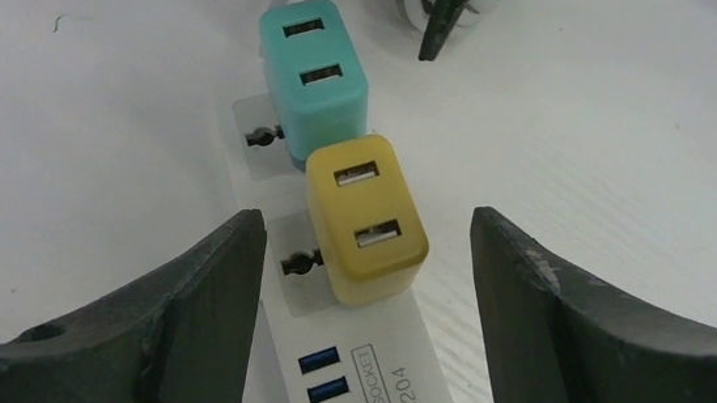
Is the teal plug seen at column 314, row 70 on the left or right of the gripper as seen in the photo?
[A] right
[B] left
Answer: [B] left
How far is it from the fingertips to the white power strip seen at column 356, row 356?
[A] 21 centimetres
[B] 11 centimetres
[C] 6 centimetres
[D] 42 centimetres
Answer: [C] 6 centimetres
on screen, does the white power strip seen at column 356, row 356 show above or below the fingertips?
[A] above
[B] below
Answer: [B] below
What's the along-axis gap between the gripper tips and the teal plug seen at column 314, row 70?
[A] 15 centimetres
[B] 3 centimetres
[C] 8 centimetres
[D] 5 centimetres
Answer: [D] 5 centimetres
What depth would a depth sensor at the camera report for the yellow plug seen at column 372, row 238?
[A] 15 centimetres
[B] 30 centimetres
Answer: [A] 15 centimetres
